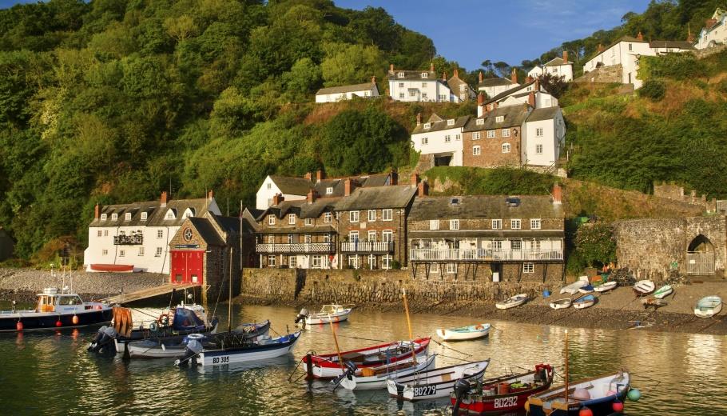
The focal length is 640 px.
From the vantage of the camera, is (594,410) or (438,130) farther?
(438,130)

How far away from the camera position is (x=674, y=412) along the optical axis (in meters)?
22.4

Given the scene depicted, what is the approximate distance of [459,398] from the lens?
22703 millimetres

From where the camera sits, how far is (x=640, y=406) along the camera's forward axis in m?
23.2

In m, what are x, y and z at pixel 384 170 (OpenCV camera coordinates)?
(2.40, -4.20, 72.38)

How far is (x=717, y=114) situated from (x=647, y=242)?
887 inches

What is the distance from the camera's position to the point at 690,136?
2331 inches

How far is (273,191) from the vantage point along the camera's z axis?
68500 millimetres

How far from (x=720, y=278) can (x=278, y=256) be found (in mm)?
36843

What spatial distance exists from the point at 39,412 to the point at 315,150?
186 ft

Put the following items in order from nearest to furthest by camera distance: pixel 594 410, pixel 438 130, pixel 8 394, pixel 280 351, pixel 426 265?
pixel 594 410 → pixel 8 394 → pixel 280 351 → pixel 426 265 → pixel 438 130

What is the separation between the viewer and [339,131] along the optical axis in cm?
7369

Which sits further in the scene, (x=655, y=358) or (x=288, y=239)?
(x=288, y=239)

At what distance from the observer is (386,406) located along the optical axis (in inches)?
976

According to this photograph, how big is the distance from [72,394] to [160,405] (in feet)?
14.0

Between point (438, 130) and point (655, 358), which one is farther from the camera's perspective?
point (438, 130)

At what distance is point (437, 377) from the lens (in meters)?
25.6

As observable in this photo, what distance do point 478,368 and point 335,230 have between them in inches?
1308

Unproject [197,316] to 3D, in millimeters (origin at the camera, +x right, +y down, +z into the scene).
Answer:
(-10167, 6639, 39219)

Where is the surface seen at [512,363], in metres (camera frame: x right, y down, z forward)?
(7.02, 7.32, 30.11)

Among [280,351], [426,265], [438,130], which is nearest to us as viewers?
[280,351]

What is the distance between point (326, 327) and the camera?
1698 inches

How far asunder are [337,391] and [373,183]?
129 feet
